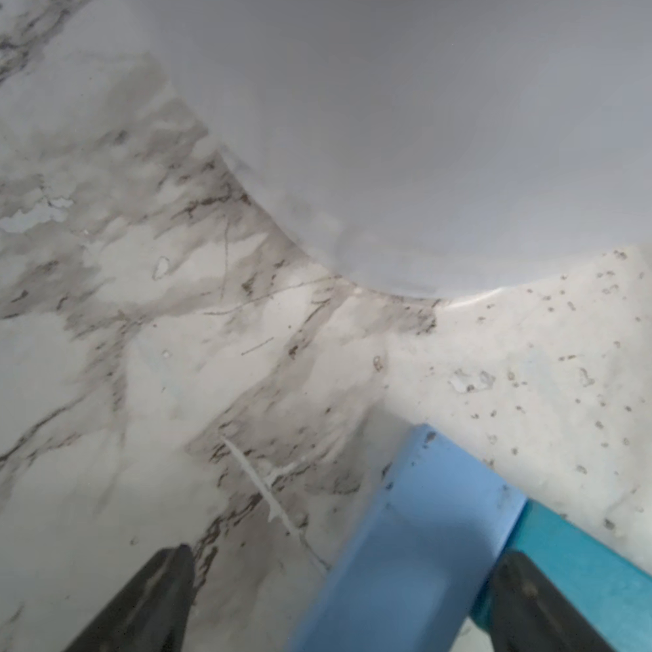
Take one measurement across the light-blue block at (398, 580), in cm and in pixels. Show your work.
Actual size ~ 3.0 cm
Edge pixels: (343, 549), (464, 619)
Apparent size = sqrt((464 - 343)**2 + (619 - 549)**2) = 140 px
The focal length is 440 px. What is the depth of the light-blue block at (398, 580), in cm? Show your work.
Distance from the camera = focal length * actual size / apparent size = 440 * 3.0 / 140 = 9.4 cm
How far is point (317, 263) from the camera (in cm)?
12.9
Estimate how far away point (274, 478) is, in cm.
11.7
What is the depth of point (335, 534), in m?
0.114
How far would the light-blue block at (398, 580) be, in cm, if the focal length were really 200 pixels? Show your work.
Distance from the camera = focal length * actual size / apparent size = 200 * 3.0 / 140 = 4.3 cm
